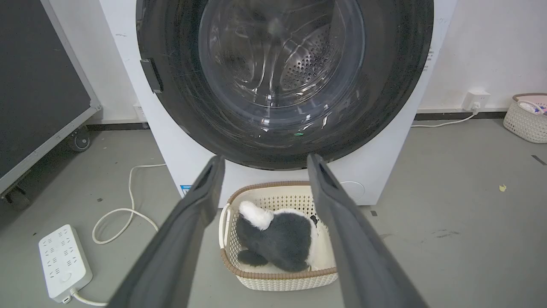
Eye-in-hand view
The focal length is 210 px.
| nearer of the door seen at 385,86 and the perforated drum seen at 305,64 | door |
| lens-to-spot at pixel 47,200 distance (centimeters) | 77.5 |
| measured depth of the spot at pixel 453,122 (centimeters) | 103.3 |
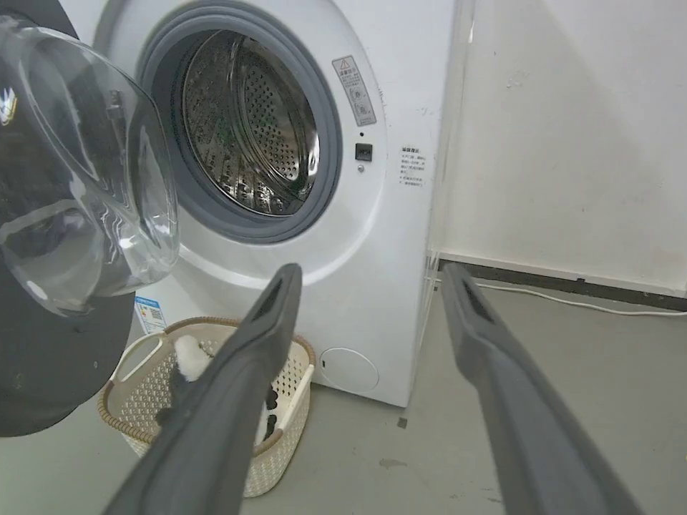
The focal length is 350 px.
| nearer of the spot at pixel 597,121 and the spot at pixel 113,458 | spot at pixel 113,458 |
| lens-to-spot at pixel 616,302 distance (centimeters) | 91.8 |
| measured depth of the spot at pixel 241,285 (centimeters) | 62.5 |
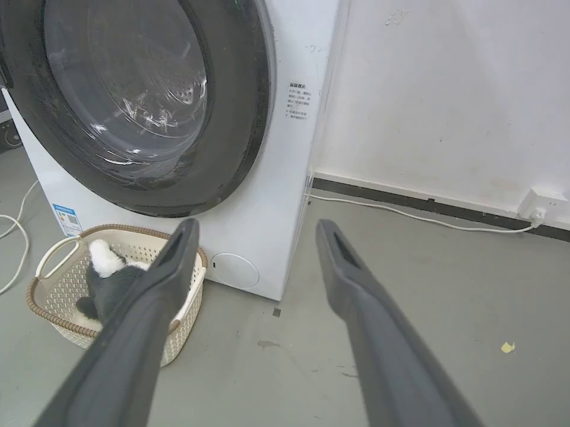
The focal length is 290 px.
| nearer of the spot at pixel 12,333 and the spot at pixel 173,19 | spot at pixel 173,19 |
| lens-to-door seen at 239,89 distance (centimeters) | 35.2 |
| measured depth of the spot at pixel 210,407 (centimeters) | 50.3 |
